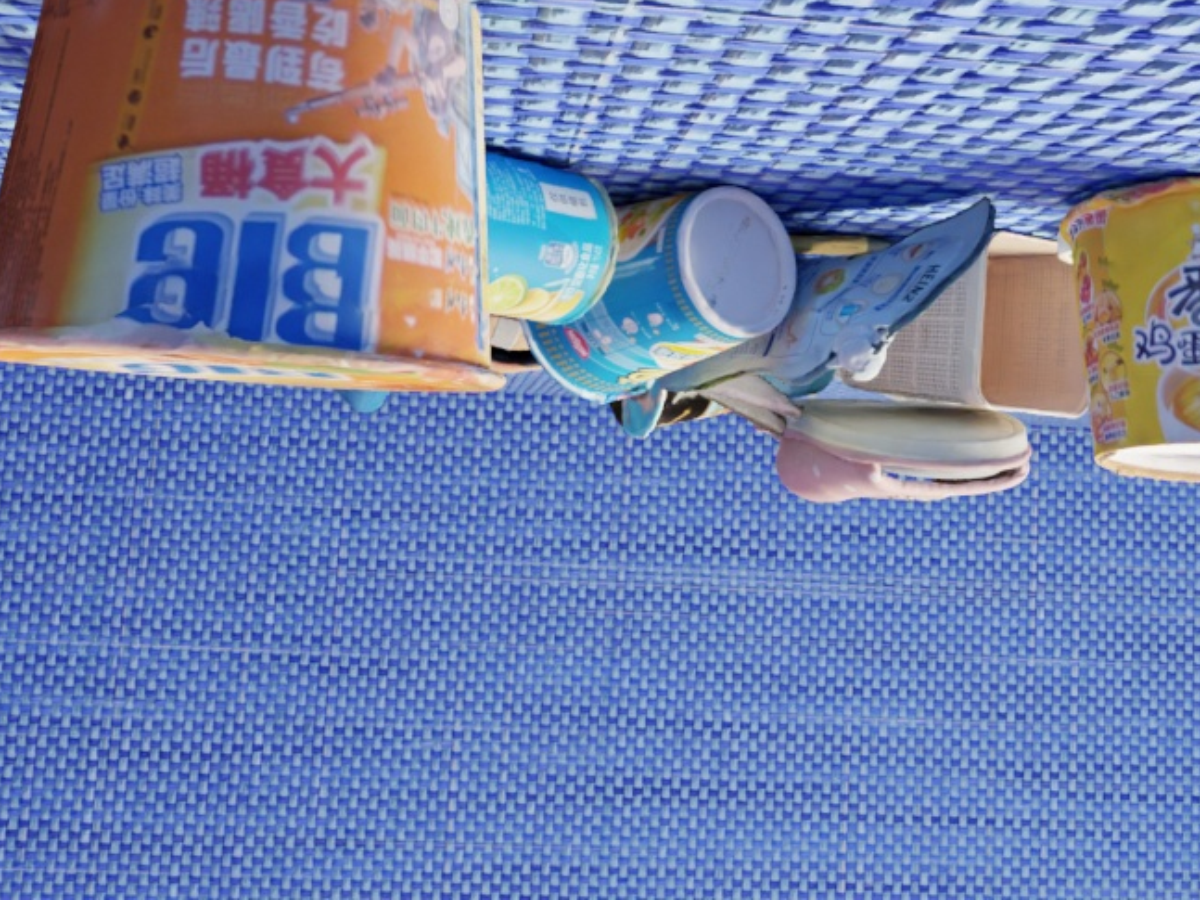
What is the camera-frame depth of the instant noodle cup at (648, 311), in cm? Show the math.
Opposite edges: (529, 348), (786, 229)
True size parallel to the image plane: about 13.3 cm
Size in the image = sqrt((786 - 529)^2 + (348 - 229)^2) = 283 px
Focal length: about 1700 px
Depth = focal length * true size / size in the image = 1700 * 13.3 / 283 = 79.9 cm
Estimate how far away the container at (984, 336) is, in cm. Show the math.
Opposite edges: (855, 385), (1086, 385)
True size parallel to the image plane: about 12.4 cm
Size in the image = 1086 - 855 = 231 px
Depth = focal length * true size / size in the image = 1700 * 12.4 / 231 = 91.3 cm
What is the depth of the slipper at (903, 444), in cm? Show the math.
Opposite edges: (775, 453), (1030, 453)
True size parallel to the image plane: about 14.5 cm
Size in the image = 1030 - 775 = 255 px
Depth = focal length * true size / size in the image = 1700 * 14.5 / 255 = 96.7 cm
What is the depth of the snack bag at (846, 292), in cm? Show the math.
Opposite edges: (656, 385), (992, 203)
True size parallel to the image plane: about 18.2 cm
Size in the image = sqrt((992 - 656)^2 + (385 - 203)^2) = 382 px
Depth = focal length * true size / size in the image = 1700 * 18.2 / 382 = 81.0 cm
